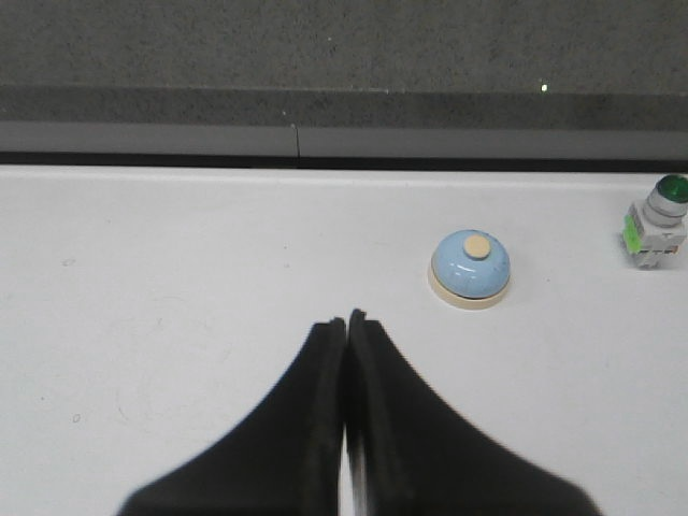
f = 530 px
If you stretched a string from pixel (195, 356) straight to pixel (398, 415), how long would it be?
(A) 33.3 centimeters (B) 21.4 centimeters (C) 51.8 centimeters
(A)
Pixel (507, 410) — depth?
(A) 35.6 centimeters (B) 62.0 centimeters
(A)
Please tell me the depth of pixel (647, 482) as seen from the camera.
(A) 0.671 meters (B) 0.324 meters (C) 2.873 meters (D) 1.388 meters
(B)
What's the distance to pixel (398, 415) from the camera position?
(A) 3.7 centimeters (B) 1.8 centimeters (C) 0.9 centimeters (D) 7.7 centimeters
(D)
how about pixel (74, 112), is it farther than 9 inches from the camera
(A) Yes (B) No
(A)
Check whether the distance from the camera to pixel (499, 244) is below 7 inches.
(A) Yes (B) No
(B)
